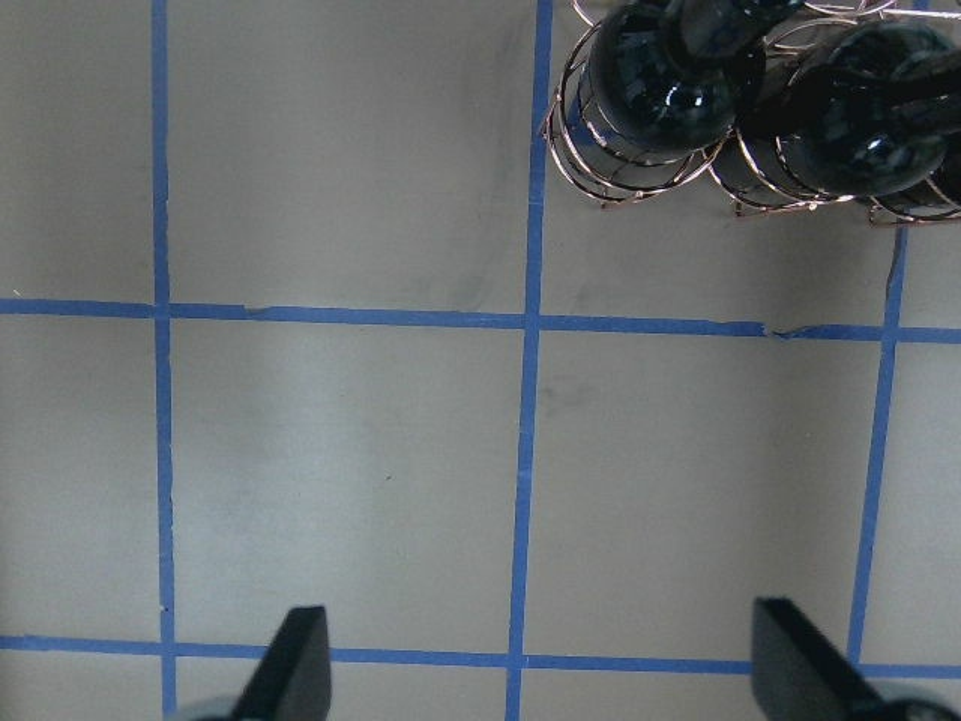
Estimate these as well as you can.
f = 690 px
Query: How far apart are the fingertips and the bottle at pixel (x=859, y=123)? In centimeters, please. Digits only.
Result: 24.0
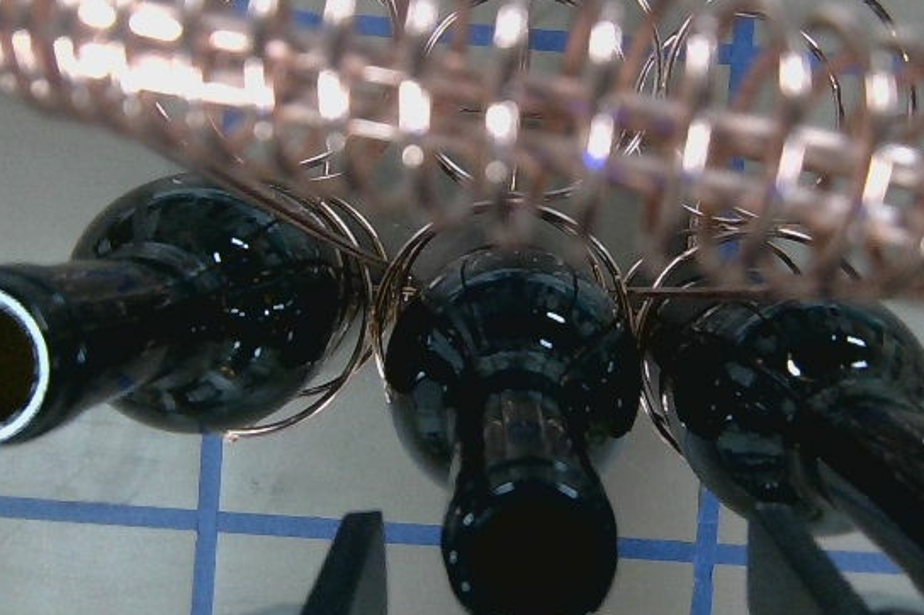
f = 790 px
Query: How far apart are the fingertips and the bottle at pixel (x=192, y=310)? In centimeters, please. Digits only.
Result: 9.2
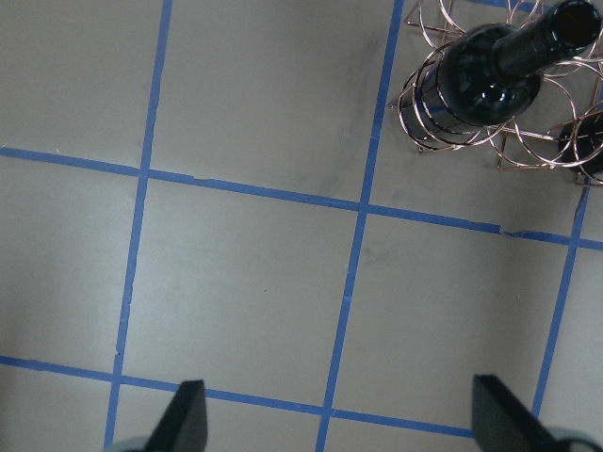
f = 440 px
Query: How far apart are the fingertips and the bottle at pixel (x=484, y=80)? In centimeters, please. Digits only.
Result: 23.7
